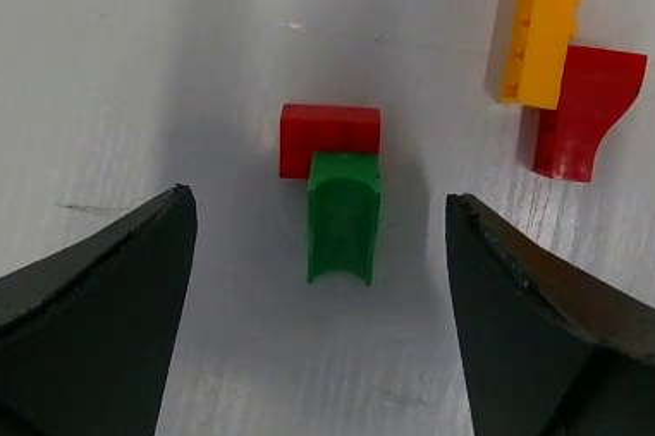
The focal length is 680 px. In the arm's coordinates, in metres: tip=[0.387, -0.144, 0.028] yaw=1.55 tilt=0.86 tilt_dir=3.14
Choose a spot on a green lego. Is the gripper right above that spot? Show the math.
Green lego: pixel (344, 182)
Spot straight below the gripper: (319, 205)
Error right in the picture ≈ 0.006 m
Error up in the picture ≈ 0.005 m
Picture right, in the arm's axes = (cos(yaw), sin(yaw)) = (cos(1.55), sin(1.55)) = (0.021, 1.000)
Picture up, in the arm's axes = (-sin(yaw), cos(yaw)) = (-1.000, 0.021)
Move = error right × picture right + error up × picture up = 0.006 × (0.021, 1.000) + 0.005 × (-1.000, 0.021) = (-0.005, 0.006) m
New position = tip + move = (0.387, -0.144) + (-0.005, 0.006) = (0.382, -0.138) m
Distance to move = √((-0.005)² + 0.006²) = 0.008 m
Lined up (within 0.02 m)? 0.008 < 0.02, so yes
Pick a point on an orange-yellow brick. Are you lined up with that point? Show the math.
Orange-yellow brick: pixel (547, 4)
Spot straight below the gripper: (319, 205)
Error right in the picture ≈ 0.052 m
Error up in the picture ≈ 0.047 m
Picture right, in the arm's axes = (cos(yaw), sin(yaw)) = (cos(1.55), sin(1.55)) = (0.021, 1.000)
Picture up, in the arm's axes = (-sin(yaw), cos(yaw)) = (-1.000, 0.021)
Move = error right × picture right + error up × picture up = 0.052 × (0.021, 1.000) + 0.047 × (-1.000, 0.021) = (-0.046, 0.053) m
New position = tip + move = (0.387, -0.144) + (-0.046, 0.053) = (0.341, -0.091) m
Distance to move = √((-0.046)² + 0.053²) = 0.070 m
Lined up (within 0.02 m)? 0.070 ≥ 0.02, so no
